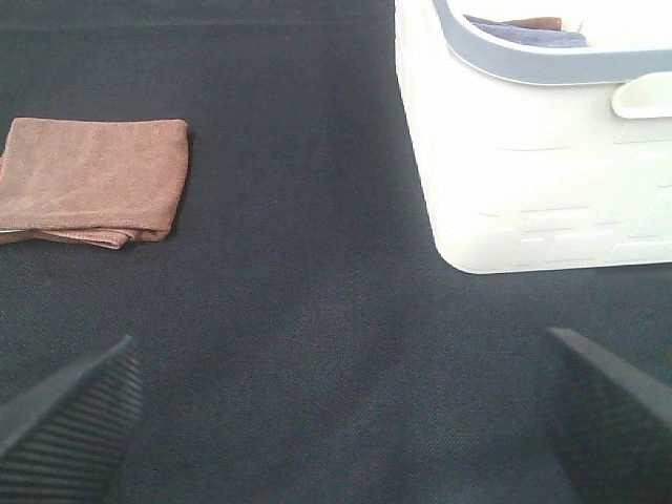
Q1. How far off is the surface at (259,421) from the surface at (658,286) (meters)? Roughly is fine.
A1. 0.32 m

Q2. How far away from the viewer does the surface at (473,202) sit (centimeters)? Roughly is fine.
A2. 35 cm

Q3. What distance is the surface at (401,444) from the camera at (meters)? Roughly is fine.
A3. 0.34 m

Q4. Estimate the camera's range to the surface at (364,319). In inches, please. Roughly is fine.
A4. 16 in

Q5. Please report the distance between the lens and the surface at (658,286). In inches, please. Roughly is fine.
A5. 16 in

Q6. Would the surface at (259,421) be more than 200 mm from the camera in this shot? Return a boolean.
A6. true

